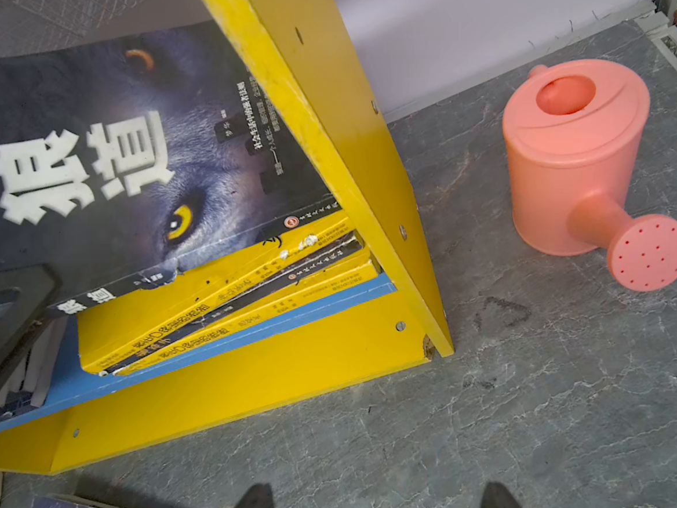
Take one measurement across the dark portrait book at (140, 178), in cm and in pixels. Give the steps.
Physical size ≈ 14.9 cm
Endpoints: (110, 40), (163, 283)
Size in the image = √((163 - 110)² + (283 - 40)²) = 249 px
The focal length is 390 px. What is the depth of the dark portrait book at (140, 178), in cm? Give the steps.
Depth = focal length × physical size / size in the image = 390 × 14.9 / 249 = 23.3 cm
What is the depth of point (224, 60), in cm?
24.9
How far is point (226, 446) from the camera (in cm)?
40.5
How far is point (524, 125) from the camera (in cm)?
28.8
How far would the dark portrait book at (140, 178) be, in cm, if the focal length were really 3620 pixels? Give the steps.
Depth = focal length × physical size / size in the image = 3620 × 14.9 / 249 = 216.6 cm
